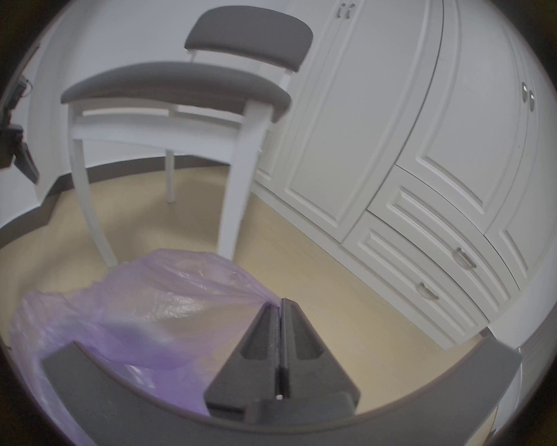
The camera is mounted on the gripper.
Between the point at x=347, y=199 and the point at x=240, y=139, which is at greater depth?

point at x=347, y=199

What distance is the point at x=314, y=96 from the camera at in millimetres? Leave out the unit.

486

Assess if the point at x=209, y=127 is at a larger distance from the camera than the point at x=146, y=244.

nope

How much distance separates the camera from the point at x=283, y=180 in millimetres? Leave out the unit.

704

How far away does the point at x=375, y=241 sit from the point where this was shot in millimetres? Leave out the unit.

500

